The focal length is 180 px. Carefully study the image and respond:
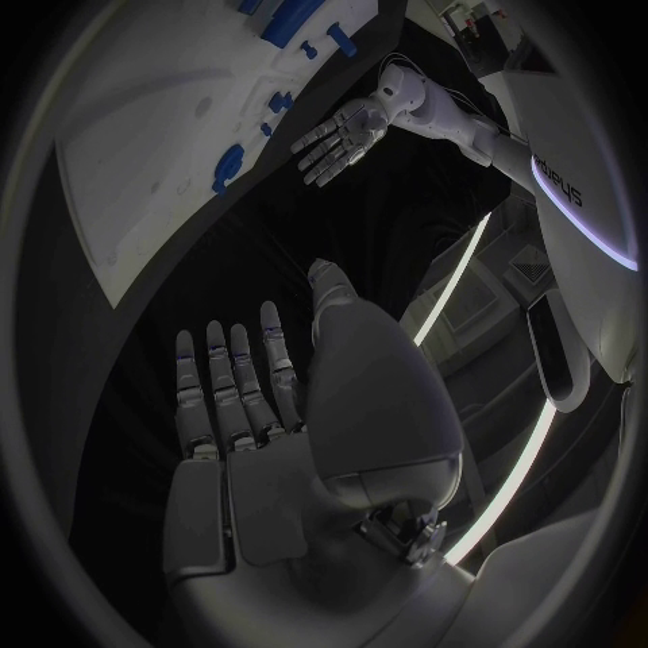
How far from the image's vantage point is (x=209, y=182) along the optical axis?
9.71 inches

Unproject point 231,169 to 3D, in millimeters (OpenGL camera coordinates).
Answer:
(-153, 214, -251)

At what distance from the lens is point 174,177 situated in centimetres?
14.1

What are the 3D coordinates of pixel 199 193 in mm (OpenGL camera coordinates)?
(-203, 176, -237)

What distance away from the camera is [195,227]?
328 mm

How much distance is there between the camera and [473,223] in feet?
3.563

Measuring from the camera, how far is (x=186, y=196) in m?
0.205

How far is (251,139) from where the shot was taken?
25.8cm

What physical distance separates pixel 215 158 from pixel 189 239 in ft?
0.641

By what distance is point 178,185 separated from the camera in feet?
0.534

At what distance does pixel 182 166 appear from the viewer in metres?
0.141

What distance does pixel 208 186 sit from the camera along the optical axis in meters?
0.252

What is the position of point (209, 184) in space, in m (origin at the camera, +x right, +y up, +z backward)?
(-0.193, 0.196, -0.250)
